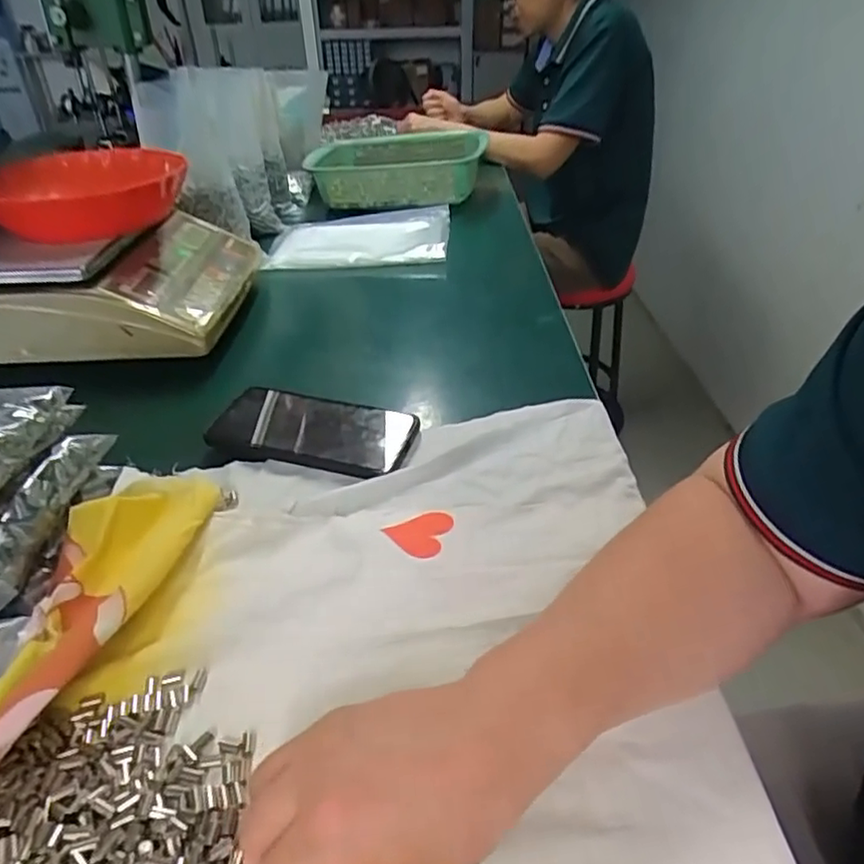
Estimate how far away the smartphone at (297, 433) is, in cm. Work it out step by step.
Edges: (215, 419), (410, 448)
Real span across the view ≈ 16.2 cm
Apparent span = √((410 - 215)² + (448 - 419)²) = 197 px
Focal length ≈ 630 px
Distance = focal length × real span / apparent span = 630 × 16.2 / 197 = 51.8 cm
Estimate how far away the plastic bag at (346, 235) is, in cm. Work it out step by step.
Edges: (268, 252), (449, 233)
Real span across the view ≈ 26.4 cm
Apparent span = √((449 - 268)² + (252 - 233)²) = 182 px
Distance = focal length × real span / apparent span = 630 × 26.4 / 182 = 91.4 cm
